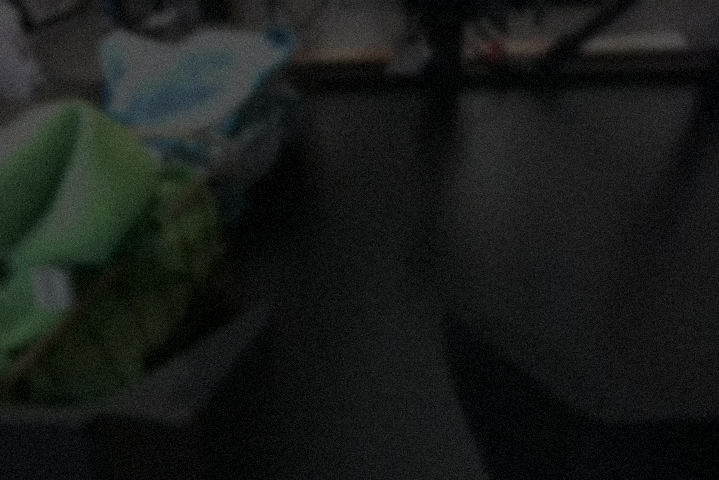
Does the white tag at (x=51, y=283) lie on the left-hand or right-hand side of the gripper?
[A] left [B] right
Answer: [A] left
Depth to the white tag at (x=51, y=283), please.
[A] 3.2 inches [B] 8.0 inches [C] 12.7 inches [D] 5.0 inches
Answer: [B] 8.0 inches
